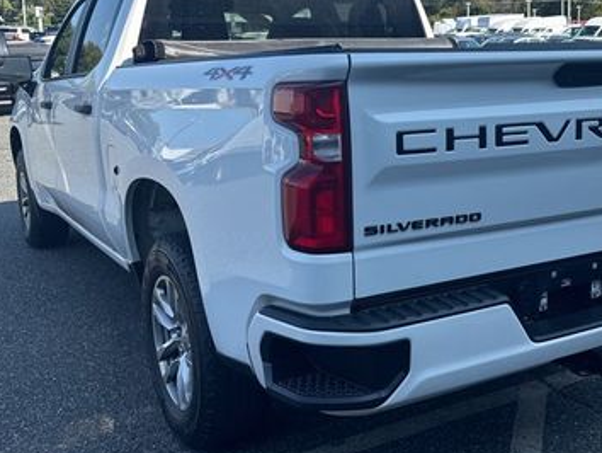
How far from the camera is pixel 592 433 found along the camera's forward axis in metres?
3.39

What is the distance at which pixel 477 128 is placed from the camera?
8.24 feet

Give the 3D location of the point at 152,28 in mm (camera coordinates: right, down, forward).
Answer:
(-762, -1023, 4247)

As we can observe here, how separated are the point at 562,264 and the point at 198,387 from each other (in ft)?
4.65

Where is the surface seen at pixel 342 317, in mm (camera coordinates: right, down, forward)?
(128, 273, 2467)

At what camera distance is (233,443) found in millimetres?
3299

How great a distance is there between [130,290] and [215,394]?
2.58m

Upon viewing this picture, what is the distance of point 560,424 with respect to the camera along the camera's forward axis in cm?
349

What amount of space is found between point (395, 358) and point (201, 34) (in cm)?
256

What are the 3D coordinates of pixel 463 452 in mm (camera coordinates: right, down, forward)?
(661, 915, 3301)

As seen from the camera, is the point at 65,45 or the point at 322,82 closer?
the point at 322,82

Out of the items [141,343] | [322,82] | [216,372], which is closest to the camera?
[322,82]

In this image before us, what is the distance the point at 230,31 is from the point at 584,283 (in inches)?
98.2

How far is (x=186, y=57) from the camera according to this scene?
3.84 meters

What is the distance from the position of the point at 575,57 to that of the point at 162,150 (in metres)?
1.60

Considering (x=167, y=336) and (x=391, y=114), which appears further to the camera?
(x=167, y=336)

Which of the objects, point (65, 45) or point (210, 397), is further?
point (65, 45)

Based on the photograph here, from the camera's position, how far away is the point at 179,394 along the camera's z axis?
11.2 ft

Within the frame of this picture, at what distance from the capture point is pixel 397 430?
11.5 feet

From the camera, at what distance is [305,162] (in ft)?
7.77

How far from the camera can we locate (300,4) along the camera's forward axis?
4617 millimetres

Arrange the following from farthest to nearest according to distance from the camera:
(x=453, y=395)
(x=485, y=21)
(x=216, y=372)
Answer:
(x=485, y=21)
(x=453, y=395)
(x=216, y=372)

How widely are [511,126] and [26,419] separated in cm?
255
